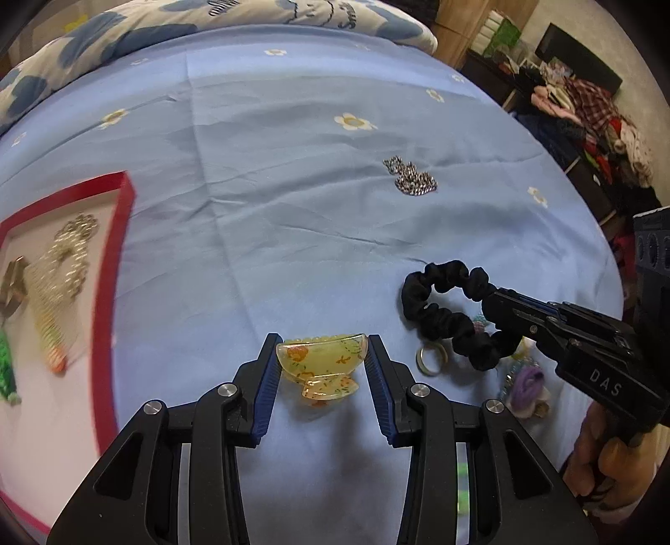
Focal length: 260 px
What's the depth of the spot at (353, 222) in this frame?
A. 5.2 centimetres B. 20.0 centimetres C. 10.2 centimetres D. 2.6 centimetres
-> B. 20.0 centimetres
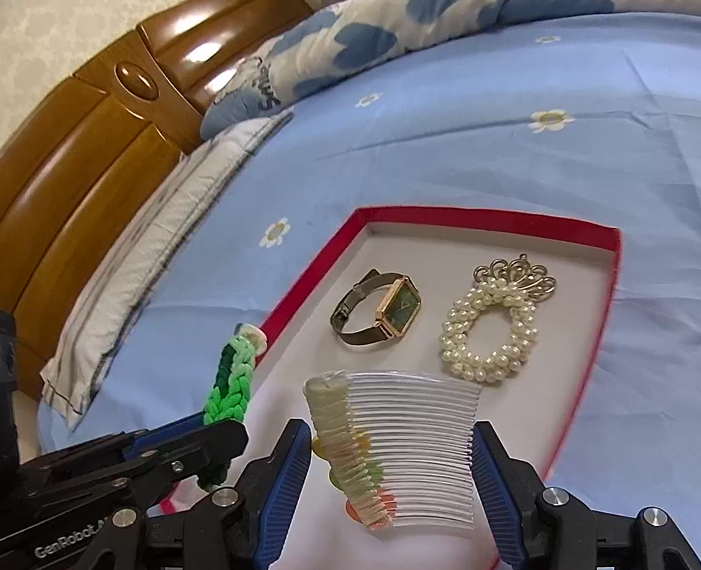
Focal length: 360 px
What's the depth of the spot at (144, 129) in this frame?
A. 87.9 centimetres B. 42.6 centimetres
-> A. 87.9 centimetres
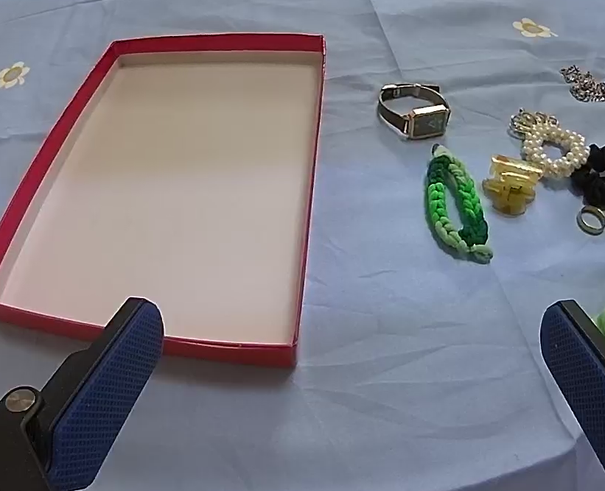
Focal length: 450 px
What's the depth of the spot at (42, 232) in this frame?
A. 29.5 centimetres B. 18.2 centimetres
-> A. 29.5 centimetres
